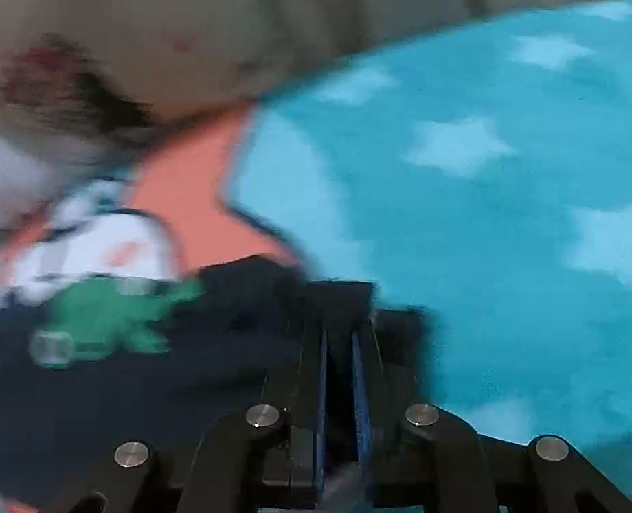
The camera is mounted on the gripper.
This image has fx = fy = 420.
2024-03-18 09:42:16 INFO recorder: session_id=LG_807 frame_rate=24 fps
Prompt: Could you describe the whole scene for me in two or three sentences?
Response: A black gripper with round silver screws reaches in from the bottom of a blurry view. Beneath it is teal fabric with pale stars, next to a dark navy area with a green and white cartoon-like design and some orange. The background at the top is a blurry mix of beige and brown, with a dark and reddish patch on the left.

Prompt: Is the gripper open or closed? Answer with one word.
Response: Closed

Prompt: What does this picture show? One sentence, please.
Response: It shows a black gripper over colorful fabric, with pale stars on teal and a cartoon-like design beside dark navy.

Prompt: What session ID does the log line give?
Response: LG_807

Prompt: Estimate the camera's range to the spot at pixel [437, 326]. (in inches)
Response: About 6.8 inches.

Prompt: Which sits in front relative to the camera, the spot at pixel [227, 189] or the point at [99, 366]?
Response: The point at [99, 366].

Prompt: Depth check: which is nearer the camera, the spot at pixel [142, 94] or the spot at pixel [102, 42]?
Response: The spot at pixel [102, 42].

Prompt: Are the camera and the spot at pixel [383, 372] more than 2 inches apart? (Y/N)
Response: Y.

